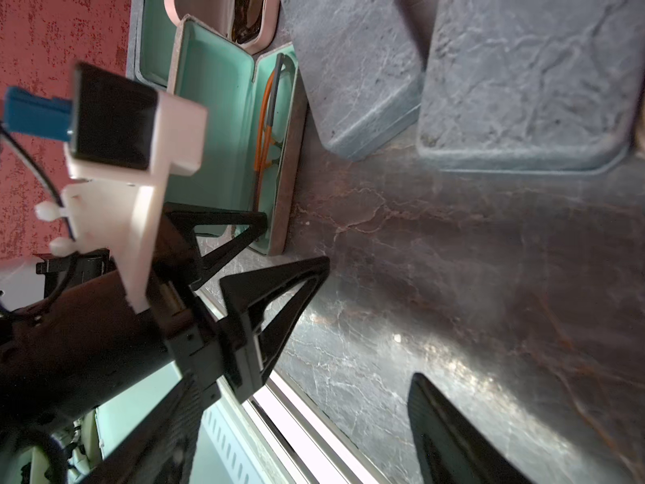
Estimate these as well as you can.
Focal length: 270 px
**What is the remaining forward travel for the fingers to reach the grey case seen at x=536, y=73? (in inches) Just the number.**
1.8

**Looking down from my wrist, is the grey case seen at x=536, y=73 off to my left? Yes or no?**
no

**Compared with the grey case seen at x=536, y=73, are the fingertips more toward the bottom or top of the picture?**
bottom

